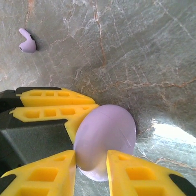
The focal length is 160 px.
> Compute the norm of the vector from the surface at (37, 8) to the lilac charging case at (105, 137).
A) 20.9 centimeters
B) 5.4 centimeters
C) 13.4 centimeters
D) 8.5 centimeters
C) 13.4 centimeters
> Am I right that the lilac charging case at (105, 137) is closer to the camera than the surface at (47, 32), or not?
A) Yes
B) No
A) Yes
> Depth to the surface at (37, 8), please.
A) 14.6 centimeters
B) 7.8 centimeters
A) 14.6 centimeters
